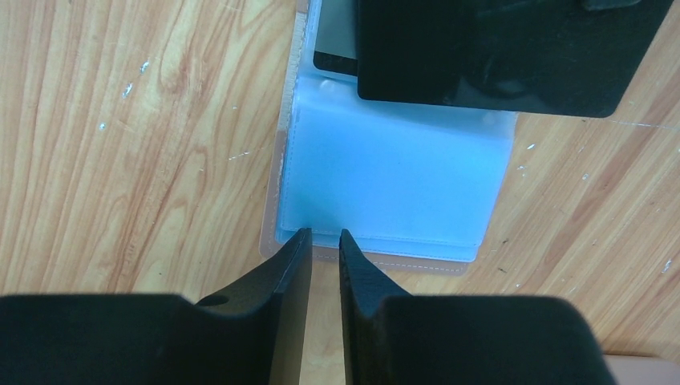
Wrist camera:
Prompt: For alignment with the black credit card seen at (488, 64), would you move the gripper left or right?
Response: Right.

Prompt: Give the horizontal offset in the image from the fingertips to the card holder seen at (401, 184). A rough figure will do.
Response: 3 centimeters to the right.

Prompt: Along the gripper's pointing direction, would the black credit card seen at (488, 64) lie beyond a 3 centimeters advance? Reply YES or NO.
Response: NO.

